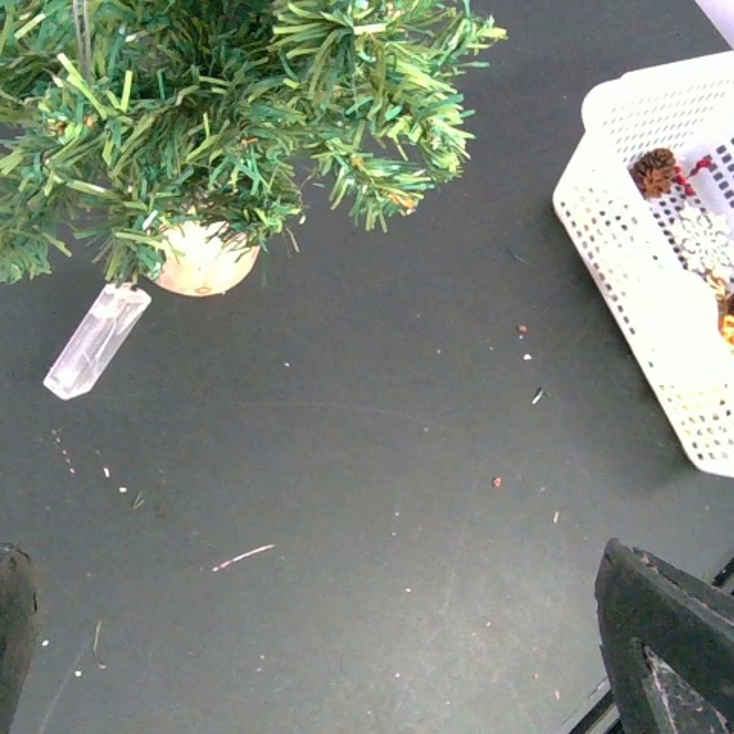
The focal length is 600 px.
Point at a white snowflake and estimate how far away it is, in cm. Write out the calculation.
Location: (701, 233)
Endpoints: (688, 205), (720, 276)
Span in pixels = √((720 − 688)² + (276 − 205)²) = 78 px
True span ≈ 7.6 cm
Distance from the camera = focal length × true span ÷ span in pixels = 600 × 7.6 ÷ 78 = 58.5 cm
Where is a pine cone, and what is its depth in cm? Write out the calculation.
Location: (653, 172)
Endpoints: (646, 153), (665, 191)
Span in pixels = √((665 − 646)² + (191 − 153)²) = 42 px
True span ≈ 4.0 cm
Distance from the camera = focal length × true span ÷ span in pixels = 600 × 4.0 ÷ 42 = 57.1 cm
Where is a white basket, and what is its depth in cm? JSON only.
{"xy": [731, 107], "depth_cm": 55.4}
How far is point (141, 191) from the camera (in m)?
0.211
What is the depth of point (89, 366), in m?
0.362
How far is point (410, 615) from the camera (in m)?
0.403
